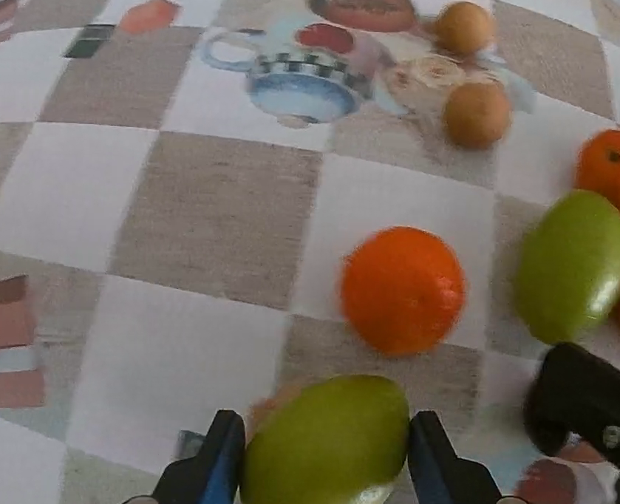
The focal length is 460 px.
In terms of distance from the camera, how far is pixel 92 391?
0.134 metres

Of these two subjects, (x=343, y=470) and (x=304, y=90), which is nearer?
(x=343, y=470)

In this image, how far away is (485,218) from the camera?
6.19 inches

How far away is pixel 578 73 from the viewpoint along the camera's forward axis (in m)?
0.186

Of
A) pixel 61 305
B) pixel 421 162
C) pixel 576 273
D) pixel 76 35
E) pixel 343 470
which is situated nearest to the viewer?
pixel 343 470

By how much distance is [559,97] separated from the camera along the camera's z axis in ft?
0.590

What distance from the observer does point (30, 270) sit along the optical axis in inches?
5.82

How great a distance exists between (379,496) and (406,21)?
19.5 centimetres

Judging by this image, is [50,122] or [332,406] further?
[50,122]

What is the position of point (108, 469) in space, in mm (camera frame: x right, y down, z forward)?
(-66, 69, 125)

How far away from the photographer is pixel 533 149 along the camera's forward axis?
16.9 centimetres

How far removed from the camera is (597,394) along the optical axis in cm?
8.9

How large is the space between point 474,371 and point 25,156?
0.196 meters

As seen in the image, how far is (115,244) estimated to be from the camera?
5.96 inches

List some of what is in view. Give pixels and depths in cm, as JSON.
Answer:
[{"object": "green mango", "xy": [572, 266], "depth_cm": 12.0}]

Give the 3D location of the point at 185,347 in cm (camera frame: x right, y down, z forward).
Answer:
(-4.0, 3.0, 13.9)

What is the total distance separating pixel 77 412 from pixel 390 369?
0.105 metres

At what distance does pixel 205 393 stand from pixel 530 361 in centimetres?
10.9
